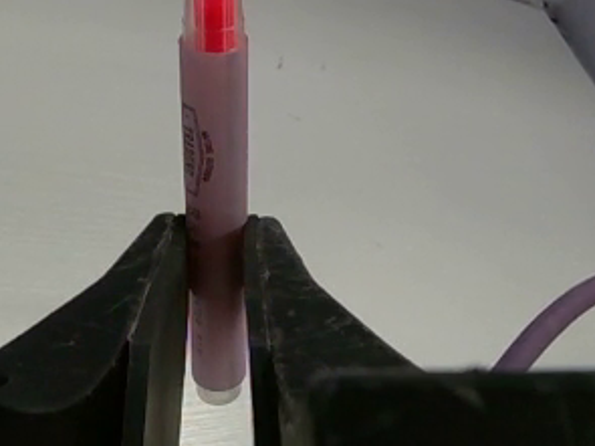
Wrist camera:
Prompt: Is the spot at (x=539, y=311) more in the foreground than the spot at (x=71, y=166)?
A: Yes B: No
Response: B

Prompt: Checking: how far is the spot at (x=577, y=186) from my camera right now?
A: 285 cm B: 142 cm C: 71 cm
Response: C

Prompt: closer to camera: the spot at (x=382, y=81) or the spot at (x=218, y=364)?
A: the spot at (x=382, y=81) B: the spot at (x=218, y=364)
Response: B

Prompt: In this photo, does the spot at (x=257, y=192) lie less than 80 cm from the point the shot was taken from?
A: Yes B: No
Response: A

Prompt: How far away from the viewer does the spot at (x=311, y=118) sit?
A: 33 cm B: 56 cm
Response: B

